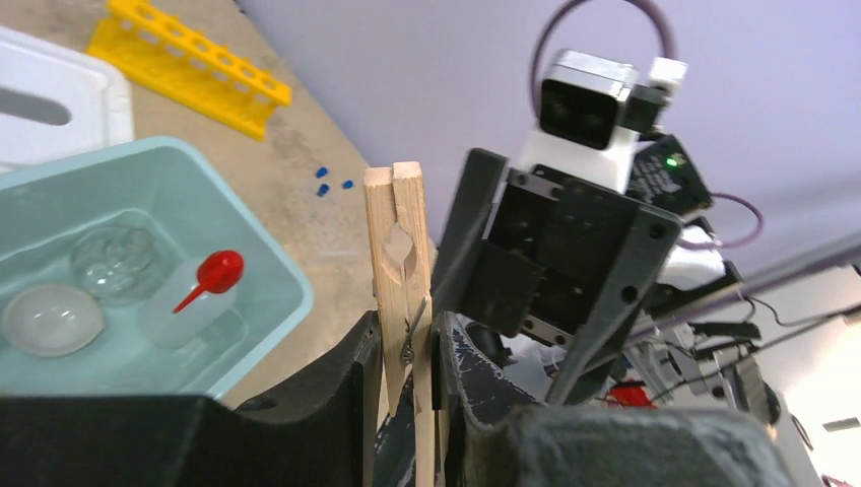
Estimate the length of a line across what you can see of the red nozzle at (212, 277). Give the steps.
Real size ≈ 7.8 cm
Opposite edges: (173, 310), (240, 255)
Apparent size = √((240 − 173)² + (310 − 255)²) = 87 px
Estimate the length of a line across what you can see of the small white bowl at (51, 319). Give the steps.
Real size ≈ 6.5 cm
Opposite edges: (43, 284), (61, 356)
Apparent size = √((61 − 43)² + (356 − 284)²) = 74 px
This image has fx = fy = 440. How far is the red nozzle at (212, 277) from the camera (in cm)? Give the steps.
Depth = focal length × real size / apparent size = 440 × 7.8 / 87 = 39.4 cm
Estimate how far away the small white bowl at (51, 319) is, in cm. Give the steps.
Depth = focal length × real size / apparent size = 440 × 6.5 / 74 = 38.6 cm
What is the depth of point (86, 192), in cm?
36.7
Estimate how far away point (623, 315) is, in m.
0.201
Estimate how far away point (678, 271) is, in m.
0.513
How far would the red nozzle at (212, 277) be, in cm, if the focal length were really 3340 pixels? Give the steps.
Depth = focal length × real size / apparent size = 3340 × 7.8 / 87 = 299.4 cm
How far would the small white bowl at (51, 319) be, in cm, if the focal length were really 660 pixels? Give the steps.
Depth = focal length × real size / apparent size = 660 × 6.5 / 74 = 58.0 cm
